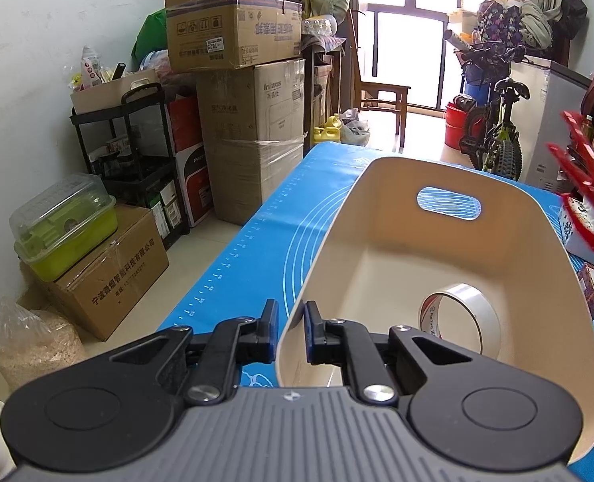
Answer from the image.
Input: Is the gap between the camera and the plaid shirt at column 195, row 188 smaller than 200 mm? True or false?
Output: no plaid shirt in view
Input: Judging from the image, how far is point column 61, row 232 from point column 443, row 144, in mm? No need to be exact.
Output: 2297 mm
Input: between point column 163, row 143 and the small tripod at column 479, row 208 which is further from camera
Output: no small tripod visible
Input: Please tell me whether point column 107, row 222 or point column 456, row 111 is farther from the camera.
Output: point column 456, row 111
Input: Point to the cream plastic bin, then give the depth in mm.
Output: column 472, row 222, 307 mm
